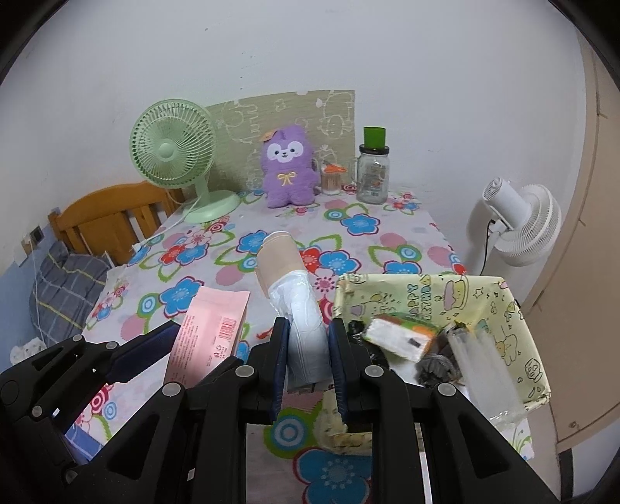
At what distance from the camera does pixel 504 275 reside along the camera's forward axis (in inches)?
34.32

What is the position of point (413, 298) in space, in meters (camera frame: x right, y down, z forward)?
(0.108, 0.034, 0.228)

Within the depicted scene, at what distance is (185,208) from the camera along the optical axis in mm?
602

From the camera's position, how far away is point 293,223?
509 millimetres

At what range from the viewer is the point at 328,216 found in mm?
521

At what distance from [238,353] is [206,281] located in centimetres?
16.3

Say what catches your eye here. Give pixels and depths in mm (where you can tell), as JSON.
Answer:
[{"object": "yellow birthday-print box", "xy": [516, 313]}, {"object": "tissue pack", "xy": [402, 337], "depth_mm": 168}]

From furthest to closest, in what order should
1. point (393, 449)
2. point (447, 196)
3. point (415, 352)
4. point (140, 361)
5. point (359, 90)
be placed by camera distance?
point (447, 196) > point (359, 90) > point (415, 352) > point (140, 361) > point (393, 449)

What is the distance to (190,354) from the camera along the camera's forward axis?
0.391 feet

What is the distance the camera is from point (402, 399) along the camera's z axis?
0.201ft

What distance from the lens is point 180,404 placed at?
6.0 cm

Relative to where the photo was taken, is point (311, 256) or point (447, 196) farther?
point (447, 196)

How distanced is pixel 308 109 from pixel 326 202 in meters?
0.266

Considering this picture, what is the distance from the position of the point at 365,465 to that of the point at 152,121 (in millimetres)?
654

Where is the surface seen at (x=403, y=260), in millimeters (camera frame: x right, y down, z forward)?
(165, -9, 390)

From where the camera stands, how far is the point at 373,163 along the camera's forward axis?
498 millimetres

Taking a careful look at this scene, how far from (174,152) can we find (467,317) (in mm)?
584

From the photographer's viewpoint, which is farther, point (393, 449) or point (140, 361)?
point (140, 361)
